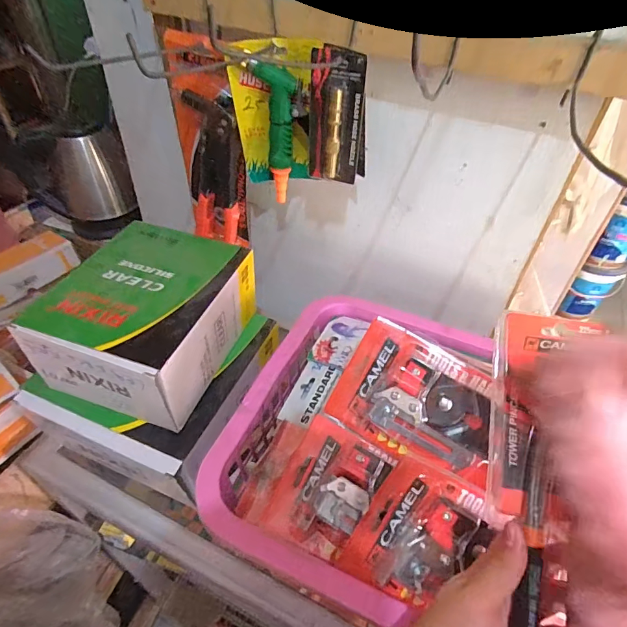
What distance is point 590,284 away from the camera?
7.359ft

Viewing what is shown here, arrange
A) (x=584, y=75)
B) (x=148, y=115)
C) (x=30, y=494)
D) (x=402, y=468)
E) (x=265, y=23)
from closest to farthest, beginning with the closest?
1. (x=402, y=468)
2. (x=584, y=75)
3. (x=265, y=23)
4. (x=30, y=494)
5. (x=148, y=115)

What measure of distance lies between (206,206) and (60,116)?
1.235 ft

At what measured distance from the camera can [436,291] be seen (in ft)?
2.047

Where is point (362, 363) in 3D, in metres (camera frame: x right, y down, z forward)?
(0.045, 0.046, 0.386)

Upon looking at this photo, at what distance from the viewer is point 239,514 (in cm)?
36.1

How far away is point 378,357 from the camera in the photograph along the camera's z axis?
38.3cm

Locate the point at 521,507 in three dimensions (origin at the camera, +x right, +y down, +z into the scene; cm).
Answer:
(13.5, 12.7, 27.2)

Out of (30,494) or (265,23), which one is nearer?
(265,23)

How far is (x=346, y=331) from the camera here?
51.2cm

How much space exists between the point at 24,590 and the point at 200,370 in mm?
458

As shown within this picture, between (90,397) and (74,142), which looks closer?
(90,397)

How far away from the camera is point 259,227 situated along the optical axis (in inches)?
27.96

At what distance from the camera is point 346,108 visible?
45.2cm

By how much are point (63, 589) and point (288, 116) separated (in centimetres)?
74.4

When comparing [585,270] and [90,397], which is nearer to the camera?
[90,397]

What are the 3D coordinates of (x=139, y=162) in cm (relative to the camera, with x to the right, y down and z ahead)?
(-32.8, -28.5, 78.8)

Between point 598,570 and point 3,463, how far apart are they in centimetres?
63.5

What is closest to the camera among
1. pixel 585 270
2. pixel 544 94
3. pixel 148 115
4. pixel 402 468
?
pixel 402 468

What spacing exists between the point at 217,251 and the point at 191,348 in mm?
128

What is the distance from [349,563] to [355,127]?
1.395ft

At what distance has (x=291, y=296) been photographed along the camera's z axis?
724 mm

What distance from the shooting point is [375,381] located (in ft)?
1.251
